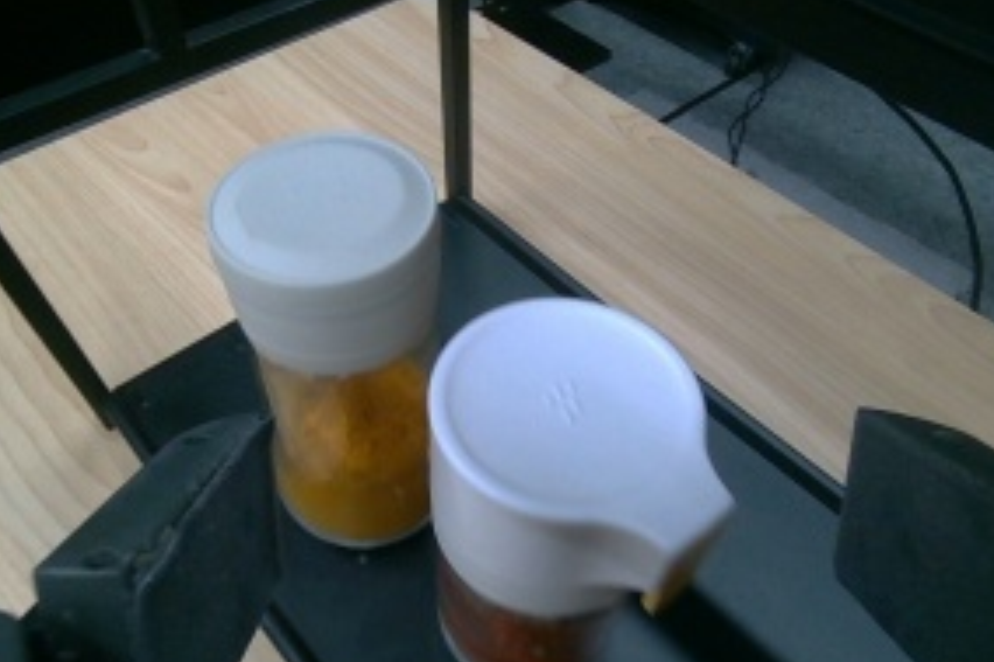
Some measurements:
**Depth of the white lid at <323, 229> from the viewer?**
About 17.9 centimetres.

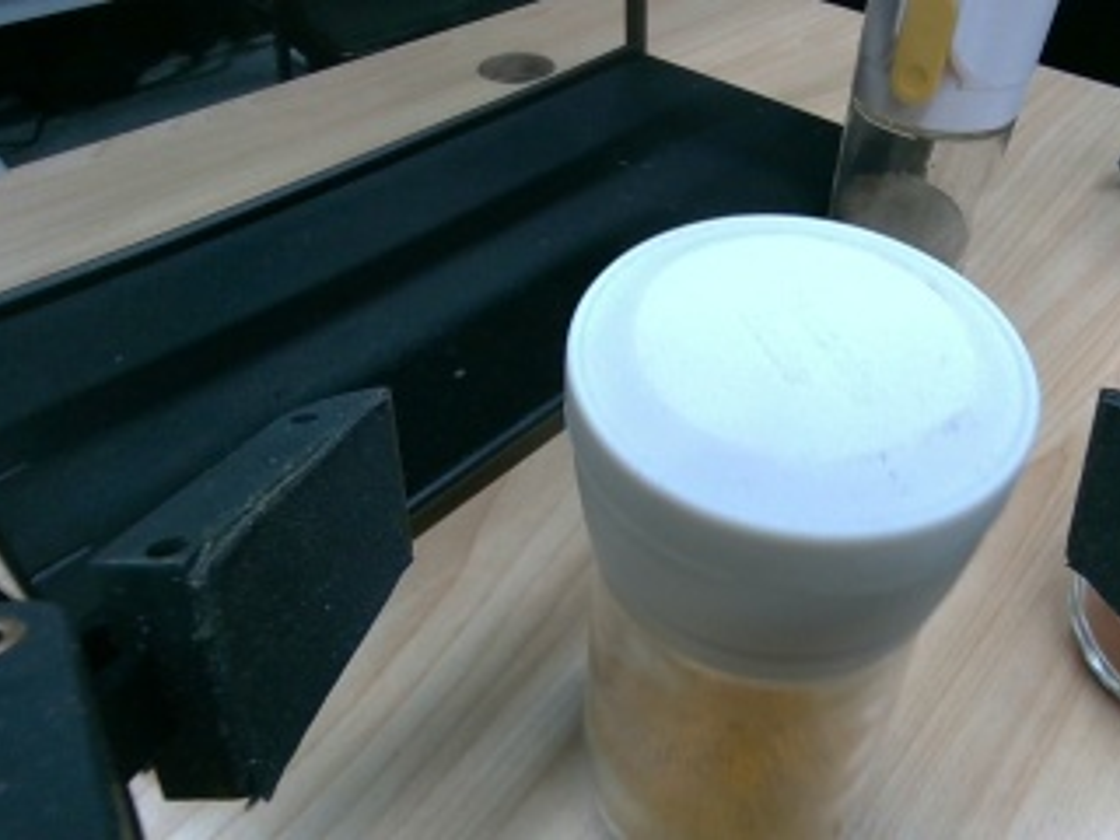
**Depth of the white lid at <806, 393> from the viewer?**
About 8.8 centimetres.

